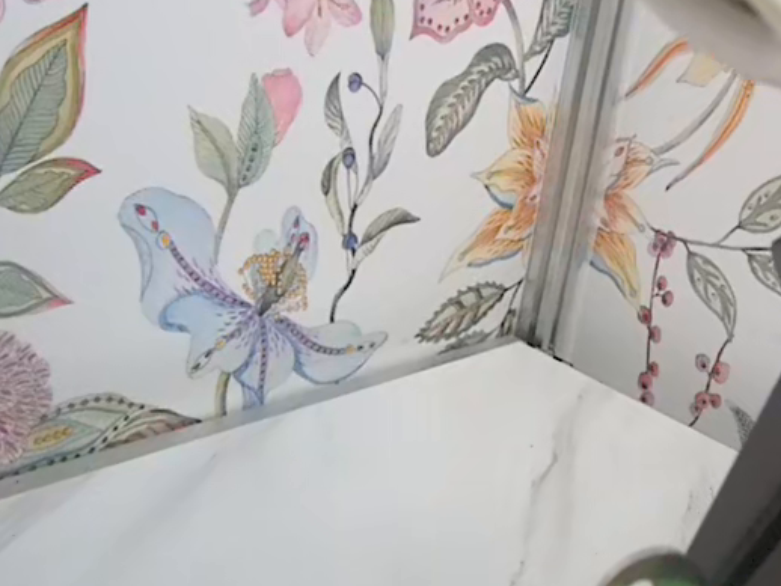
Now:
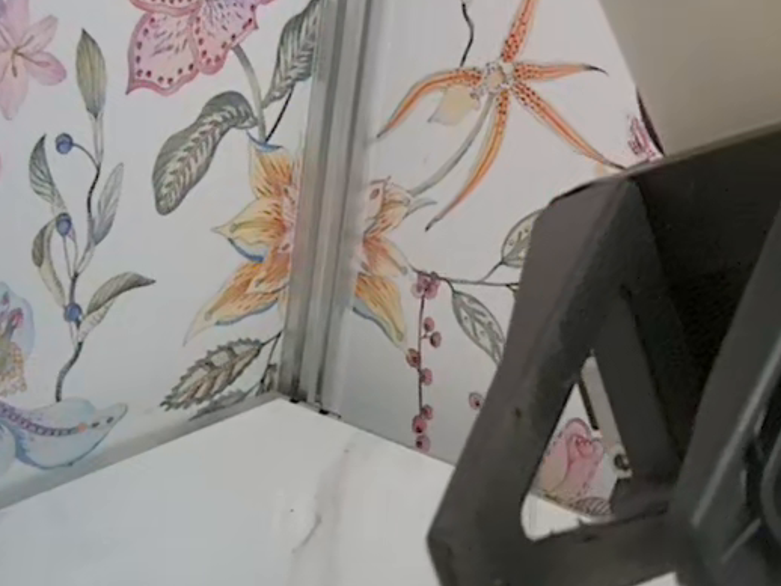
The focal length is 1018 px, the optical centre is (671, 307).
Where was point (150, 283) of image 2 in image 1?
[415, 221]
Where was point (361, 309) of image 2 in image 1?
[597, 263]
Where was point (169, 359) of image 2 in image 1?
[425, 294]
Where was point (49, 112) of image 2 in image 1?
[344, 51]
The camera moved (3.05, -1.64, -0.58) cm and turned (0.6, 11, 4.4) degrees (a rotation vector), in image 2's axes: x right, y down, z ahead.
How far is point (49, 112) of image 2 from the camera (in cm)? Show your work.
Same point in image 1: (344, 51)
Lens distortion: small, but non-square pixels can throw off triangulation
Depth ≈ 60.5 cm
